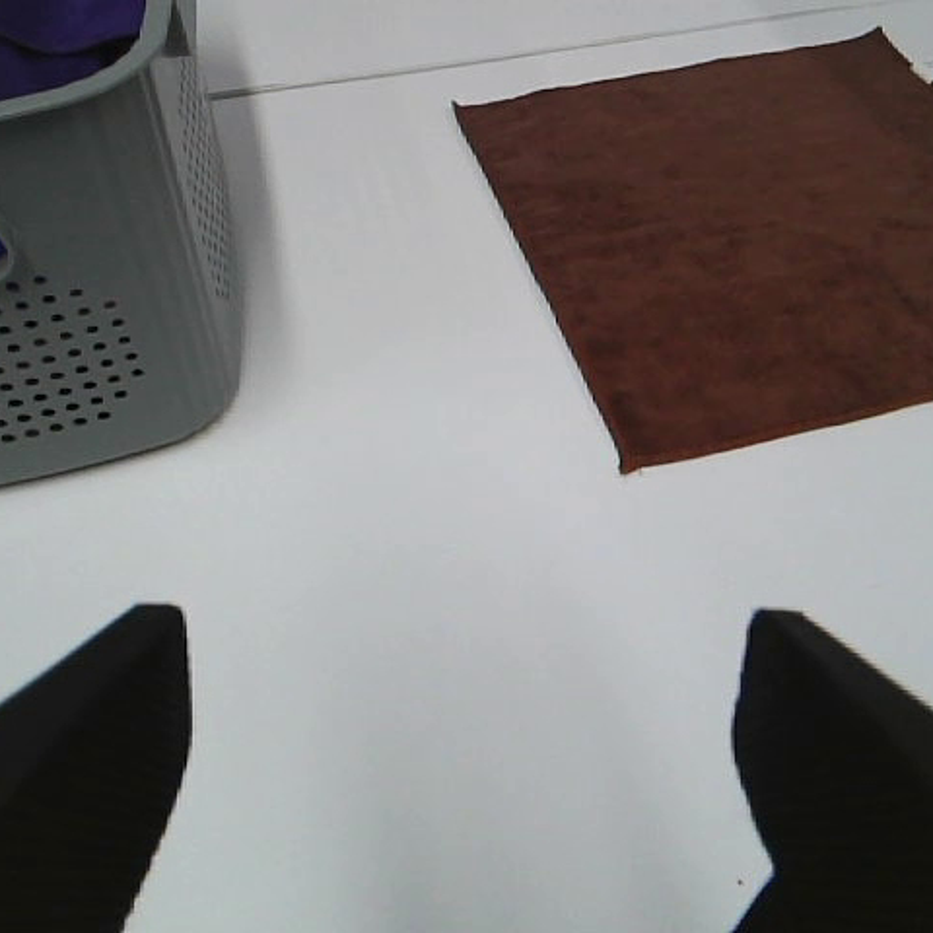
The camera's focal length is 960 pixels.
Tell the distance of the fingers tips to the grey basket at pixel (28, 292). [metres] 0.322 metres
